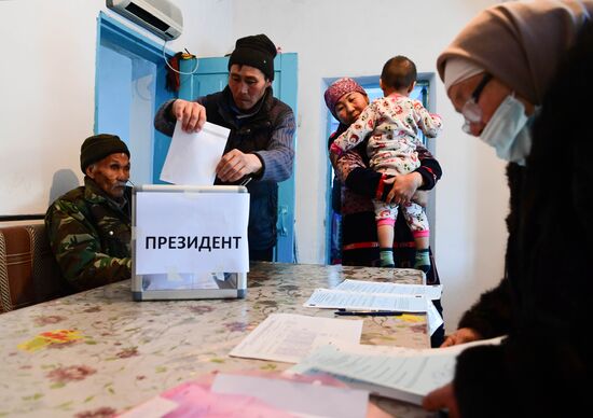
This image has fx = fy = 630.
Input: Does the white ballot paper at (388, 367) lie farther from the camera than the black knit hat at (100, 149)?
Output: no
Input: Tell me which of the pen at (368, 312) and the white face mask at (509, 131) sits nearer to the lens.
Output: the white face mask
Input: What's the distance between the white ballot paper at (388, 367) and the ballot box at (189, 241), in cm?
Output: 62 centimetres
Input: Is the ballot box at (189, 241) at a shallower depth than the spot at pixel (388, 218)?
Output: yes
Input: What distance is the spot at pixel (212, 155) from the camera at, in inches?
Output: 64 inches
